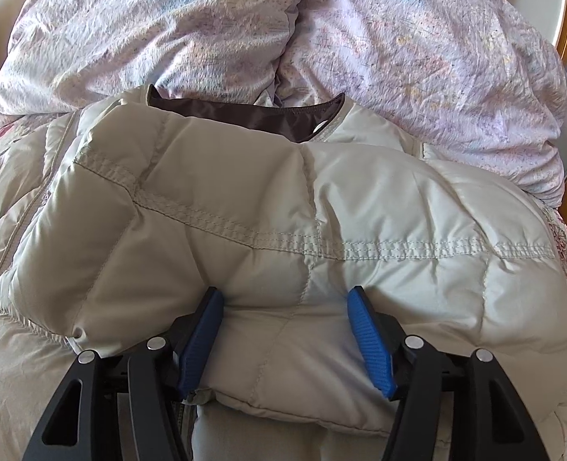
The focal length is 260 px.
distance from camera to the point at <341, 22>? 0.219m
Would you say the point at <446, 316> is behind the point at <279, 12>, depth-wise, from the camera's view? no
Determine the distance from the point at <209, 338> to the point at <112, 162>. 0.087m
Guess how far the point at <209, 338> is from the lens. 0.091m
